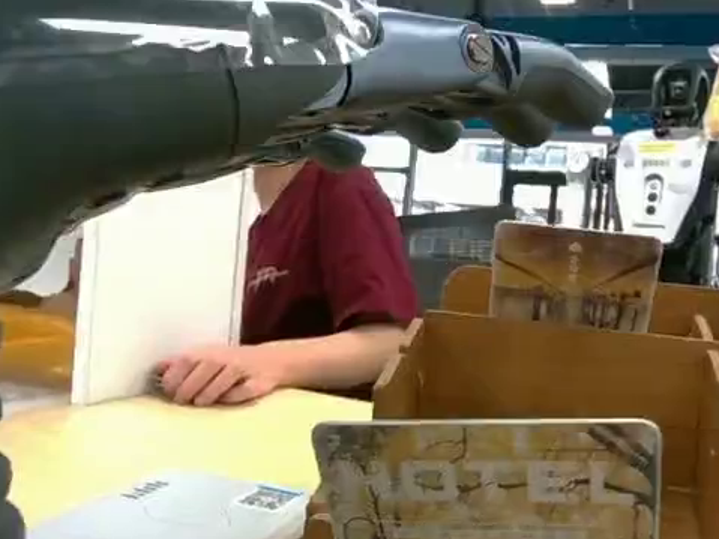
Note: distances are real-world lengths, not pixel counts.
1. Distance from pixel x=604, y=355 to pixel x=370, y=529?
Roughly 4.7 inches.
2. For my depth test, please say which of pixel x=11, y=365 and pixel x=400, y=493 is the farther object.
It would be pixel x=11, y=365.
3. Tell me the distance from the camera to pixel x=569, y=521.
3.9 inches from the camera.
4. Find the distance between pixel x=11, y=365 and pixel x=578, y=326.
Best guess: 20.9 inches.
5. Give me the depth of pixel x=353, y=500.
Looks like 4.2 inches.
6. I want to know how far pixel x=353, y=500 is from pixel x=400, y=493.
0.3 inches
